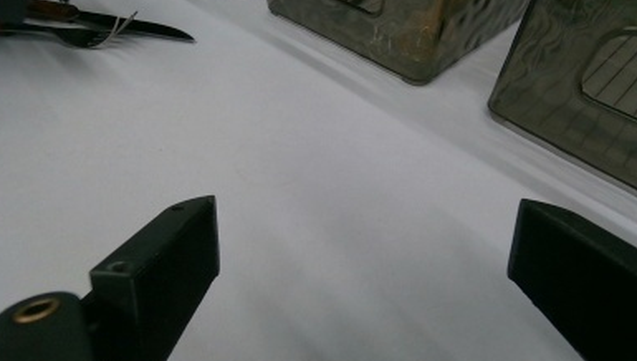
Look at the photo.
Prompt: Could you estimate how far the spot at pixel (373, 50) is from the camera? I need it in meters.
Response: approx. 0.224 meters

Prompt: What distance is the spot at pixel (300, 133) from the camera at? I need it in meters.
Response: approx. 0.194 meters

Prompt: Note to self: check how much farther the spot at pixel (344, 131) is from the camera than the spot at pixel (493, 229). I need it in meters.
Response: approx. 0.042 meters

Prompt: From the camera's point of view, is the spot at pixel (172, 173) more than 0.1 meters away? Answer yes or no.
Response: yes

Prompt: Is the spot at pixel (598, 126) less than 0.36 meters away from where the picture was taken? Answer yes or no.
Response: yes

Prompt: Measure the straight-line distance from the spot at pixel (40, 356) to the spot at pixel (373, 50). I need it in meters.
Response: approx. 0.216 meters

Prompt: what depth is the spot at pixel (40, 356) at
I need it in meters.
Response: approx. 0.048 meters

